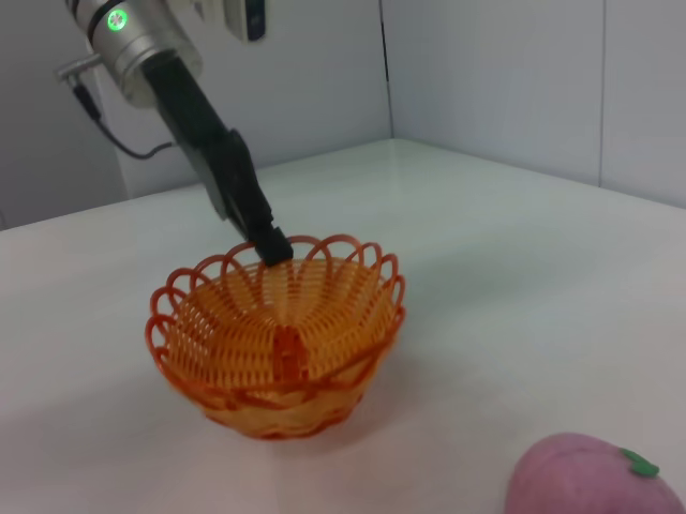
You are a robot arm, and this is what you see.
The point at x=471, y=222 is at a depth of 604 mm.
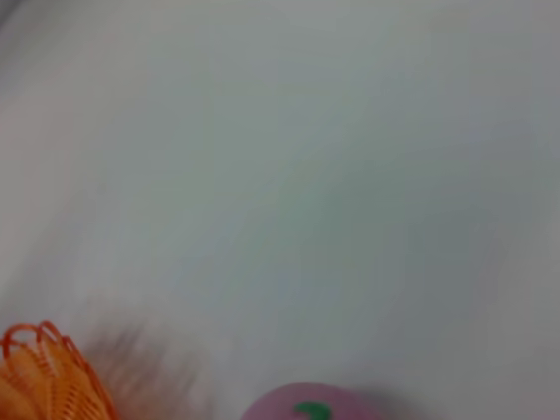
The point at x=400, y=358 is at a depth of 277 mm.
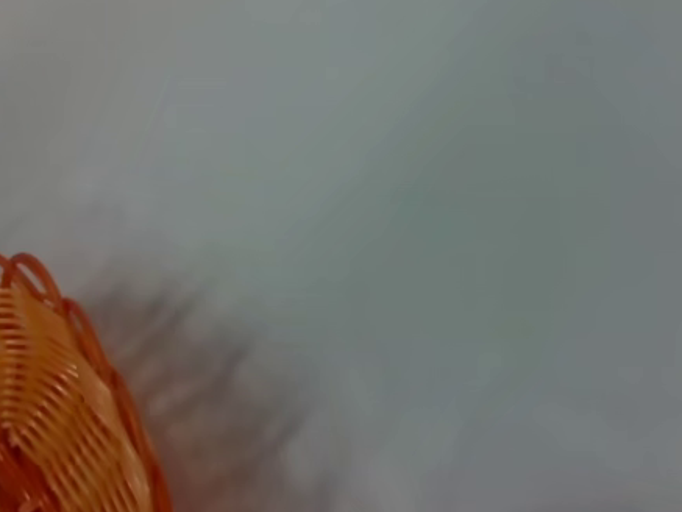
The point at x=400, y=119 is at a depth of 317 mm.
